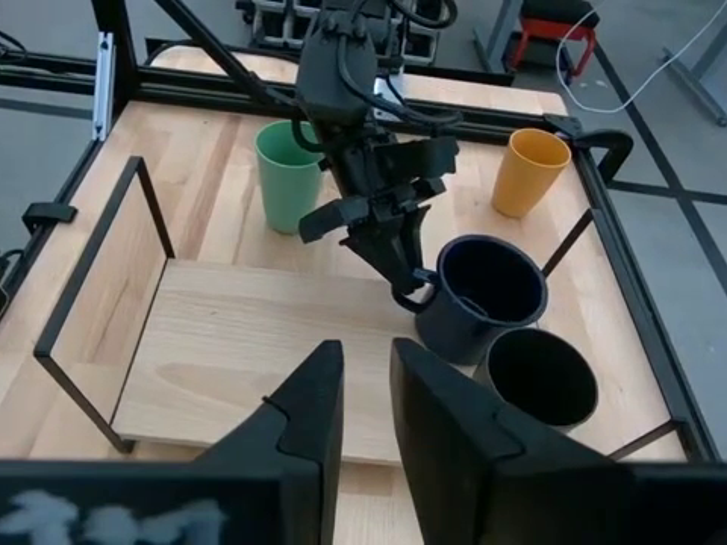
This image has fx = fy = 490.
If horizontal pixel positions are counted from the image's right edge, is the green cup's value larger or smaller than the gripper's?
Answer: larger
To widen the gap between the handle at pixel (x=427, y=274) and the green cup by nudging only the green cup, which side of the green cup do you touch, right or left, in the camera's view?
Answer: right
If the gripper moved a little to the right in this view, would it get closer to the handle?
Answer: yes
